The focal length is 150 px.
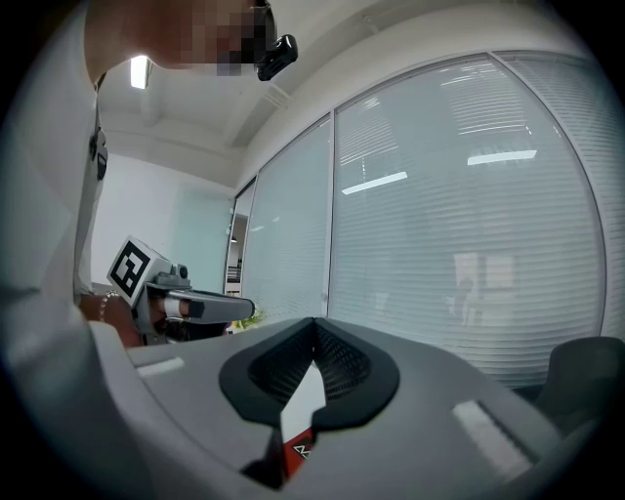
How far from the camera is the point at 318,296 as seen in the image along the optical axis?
675mm

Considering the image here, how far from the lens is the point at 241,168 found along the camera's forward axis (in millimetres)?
2206

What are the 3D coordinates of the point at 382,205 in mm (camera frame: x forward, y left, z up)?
(532, -265, 161)

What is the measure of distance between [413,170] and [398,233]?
0.25 meters

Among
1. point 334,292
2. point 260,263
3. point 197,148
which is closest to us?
point 334,292

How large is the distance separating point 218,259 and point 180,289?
2266 mm

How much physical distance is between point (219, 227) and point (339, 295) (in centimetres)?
219.5

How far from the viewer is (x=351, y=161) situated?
0.67m

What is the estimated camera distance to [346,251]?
618 mm

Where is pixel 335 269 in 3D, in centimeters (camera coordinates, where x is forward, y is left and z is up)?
(64.0, -9.4, -9.8)

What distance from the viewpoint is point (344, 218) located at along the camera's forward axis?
649mm

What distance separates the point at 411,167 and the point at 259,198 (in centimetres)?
132.8

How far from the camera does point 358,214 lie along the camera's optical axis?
0.60m

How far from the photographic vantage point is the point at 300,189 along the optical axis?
0.93 metres

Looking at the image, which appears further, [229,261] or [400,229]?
[229,261]

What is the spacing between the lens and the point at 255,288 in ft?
3.71

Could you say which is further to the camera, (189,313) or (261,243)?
(261,243)
